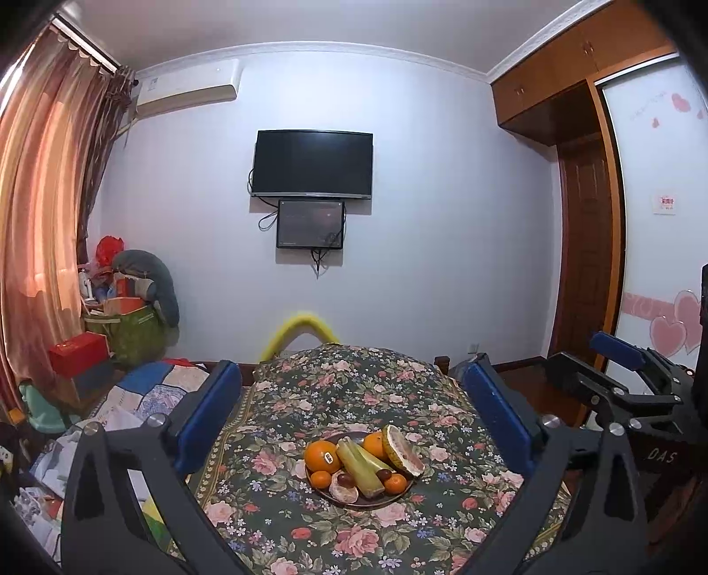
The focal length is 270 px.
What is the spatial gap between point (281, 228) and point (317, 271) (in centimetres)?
34.8

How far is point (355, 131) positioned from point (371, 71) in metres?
0.555

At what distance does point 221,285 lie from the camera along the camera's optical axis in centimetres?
159.4

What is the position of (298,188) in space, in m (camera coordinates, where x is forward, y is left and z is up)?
(1.519, 0.333, 0.573)

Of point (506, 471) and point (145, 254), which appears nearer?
point (506, 471)

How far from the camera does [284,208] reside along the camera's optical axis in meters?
1.521

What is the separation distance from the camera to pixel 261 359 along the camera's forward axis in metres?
1.684

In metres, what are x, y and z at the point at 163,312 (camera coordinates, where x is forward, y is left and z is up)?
(1.423, 1.219, -0.176)

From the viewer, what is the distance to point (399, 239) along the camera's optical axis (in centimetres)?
173.0

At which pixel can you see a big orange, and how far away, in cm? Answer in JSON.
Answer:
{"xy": [322, 457], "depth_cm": 38.0}

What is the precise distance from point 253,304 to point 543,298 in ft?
7.702

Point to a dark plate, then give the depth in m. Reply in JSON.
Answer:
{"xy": [376, 502], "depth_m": 0.327}

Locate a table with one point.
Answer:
(275, 522)

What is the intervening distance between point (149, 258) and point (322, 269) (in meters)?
1.144

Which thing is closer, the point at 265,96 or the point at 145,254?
the point at 145,254

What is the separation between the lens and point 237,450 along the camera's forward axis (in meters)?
0.419

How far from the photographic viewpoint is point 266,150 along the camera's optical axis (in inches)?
57.31

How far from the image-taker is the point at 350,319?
1755 millimetres

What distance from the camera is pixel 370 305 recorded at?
5.780 feet

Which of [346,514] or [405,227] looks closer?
[346,514]
